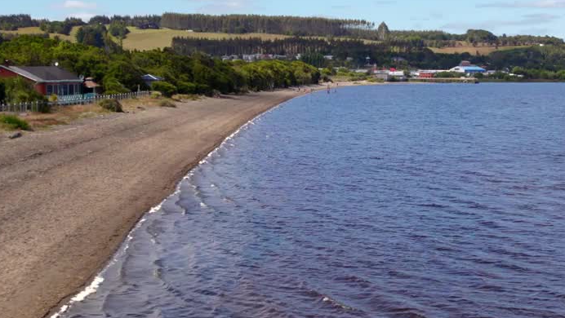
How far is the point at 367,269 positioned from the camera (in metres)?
19.4

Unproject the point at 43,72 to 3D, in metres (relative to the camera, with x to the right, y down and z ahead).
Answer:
(-22.97, -8.27, 76.73)

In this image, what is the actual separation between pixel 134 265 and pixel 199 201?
10.1 m

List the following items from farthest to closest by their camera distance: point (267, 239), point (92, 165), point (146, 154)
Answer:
point (146, 154) > point (92, 165) > point (267, 239)

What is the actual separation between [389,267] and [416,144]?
37.5 metres

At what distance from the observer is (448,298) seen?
1690cm

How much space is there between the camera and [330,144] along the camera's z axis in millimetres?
56170

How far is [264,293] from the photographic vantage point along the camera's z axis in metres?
17.4

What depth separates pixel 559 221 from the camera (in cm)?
2594

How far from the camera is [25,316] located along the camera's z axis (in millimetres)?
15004

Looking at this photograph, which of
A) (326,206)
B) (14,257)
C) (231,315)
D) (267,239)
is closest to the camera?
(231,315)

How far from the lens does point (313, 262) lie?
20.2 metres

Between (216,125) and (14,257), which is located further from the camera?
(216,125)

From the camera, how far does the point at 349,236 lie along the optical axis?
2348 centimetres

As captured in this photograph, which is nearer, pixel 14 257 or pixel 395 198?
pixel 14 257

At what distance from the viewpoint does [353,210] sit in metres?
28.0

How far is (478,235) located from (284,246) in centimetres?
598

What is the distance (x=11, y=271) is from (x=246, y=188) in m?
16.1

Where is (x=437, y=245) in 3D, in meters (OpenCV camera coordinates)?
(4.31, 2.43, 22.02)

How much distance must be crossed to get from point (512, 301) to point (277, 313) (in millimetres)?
5078

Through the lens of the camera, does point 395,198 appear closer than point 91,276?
No

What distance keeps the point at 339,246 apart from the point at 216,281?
4845mm

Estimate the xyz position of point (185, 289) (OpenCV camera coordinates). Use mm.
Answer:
(-2159, 2909, 17691)
